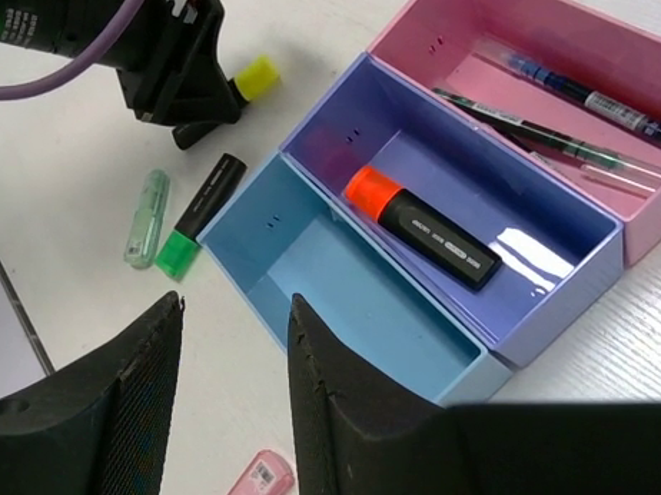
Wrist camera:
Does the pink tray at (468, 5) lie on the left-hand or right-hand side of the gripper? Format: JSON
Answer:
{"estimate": "right"}
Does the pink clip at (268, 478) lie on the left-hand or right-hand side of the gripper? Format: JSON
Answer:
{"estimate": "right"}
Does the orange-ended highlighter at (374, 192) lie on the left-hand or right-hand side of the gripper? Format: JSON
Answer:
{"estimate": "right"}
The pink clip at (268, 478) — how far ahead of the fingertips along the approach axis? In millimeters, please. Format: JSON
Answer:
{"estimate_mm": 21}
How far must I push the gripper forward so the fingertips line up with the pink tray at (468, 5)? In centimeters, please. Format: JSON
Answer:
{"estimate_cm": 24.2}
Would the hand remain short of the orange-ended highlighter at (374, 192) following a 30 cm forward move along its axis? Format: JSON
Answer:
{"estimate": false}
